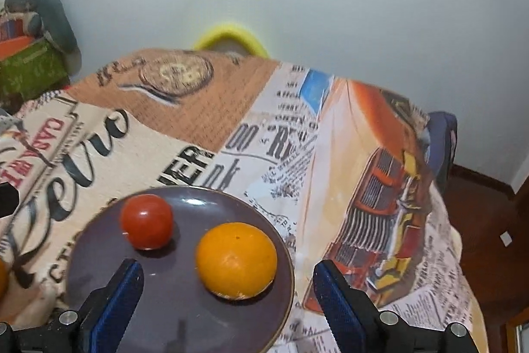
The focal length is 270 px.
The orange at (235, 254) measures 0.06 m across.
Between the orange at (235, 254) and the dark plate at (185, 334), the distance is 0.07 m.
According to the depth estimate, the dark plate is 0.18 m from the camera.
